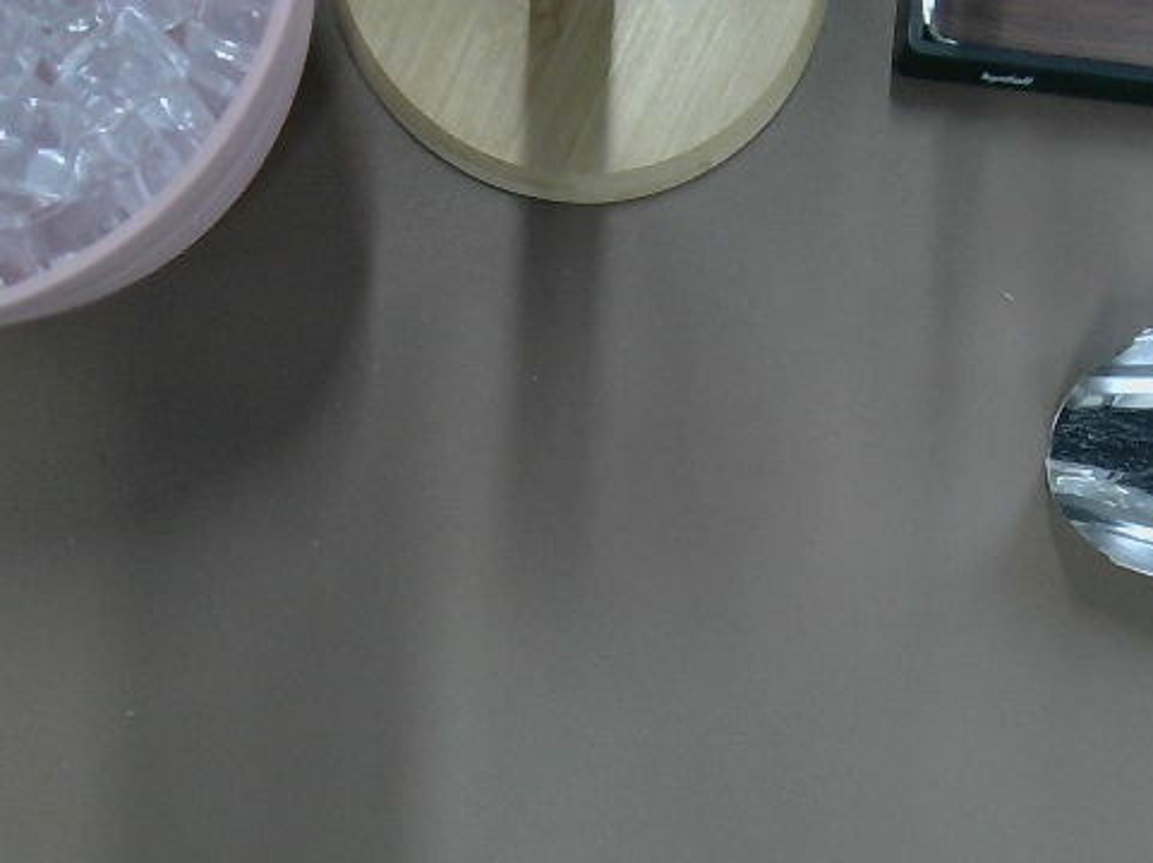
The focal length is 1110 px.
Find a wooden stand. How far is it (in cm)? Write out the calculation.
Location: (586, 101)
Endpoints: (384, 101), (782, 101)
Size in pixels = 782 - 384 = 398 px
True size ≈ 12.0 cm
Depth = focal length · true size / size in pixels = 1110 · 12.0 / 398 = 33.5 cm
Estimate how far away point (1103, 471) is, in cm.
34.2
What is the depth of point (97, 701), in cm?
33.5
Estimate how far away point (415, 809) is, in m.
0.343
